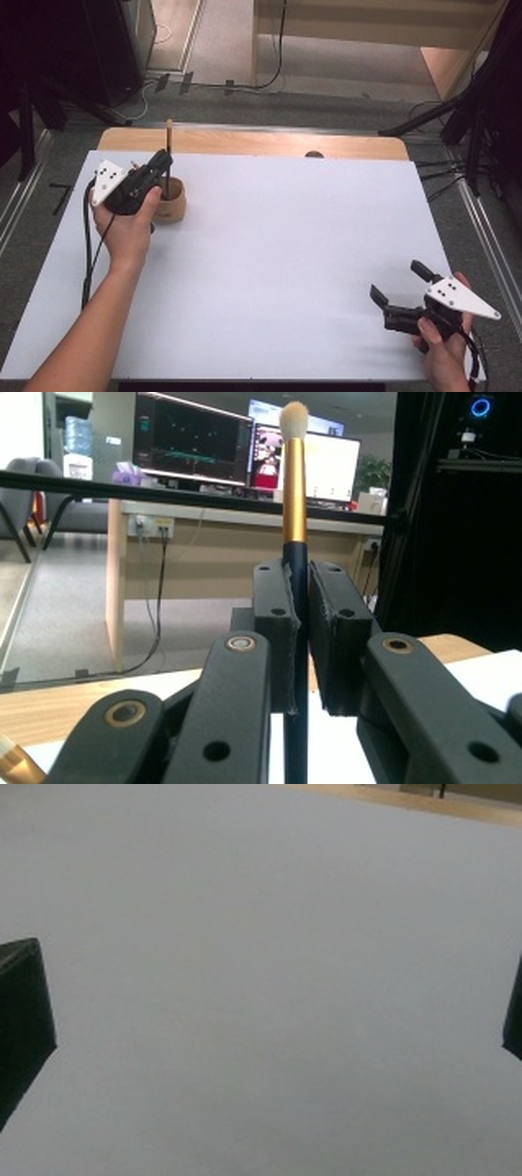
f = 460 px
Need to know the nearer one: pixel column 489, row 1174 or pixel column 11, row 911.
pixel column 489, row 1174
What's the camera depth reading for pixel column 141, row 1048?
0.19 meters
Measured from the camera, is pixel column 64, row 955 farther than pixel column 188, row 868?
no
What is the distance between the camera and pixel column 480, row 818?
0.42 meters
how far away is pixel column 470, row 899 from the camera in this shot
0.28 meters
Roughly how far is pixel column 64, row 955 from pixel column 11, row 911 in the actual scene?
0.06 meters
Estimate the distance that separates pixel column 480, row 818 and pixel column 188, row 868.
0.29 meters
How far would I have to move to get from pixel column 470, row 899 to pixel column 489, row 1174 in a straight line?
0.18 meters
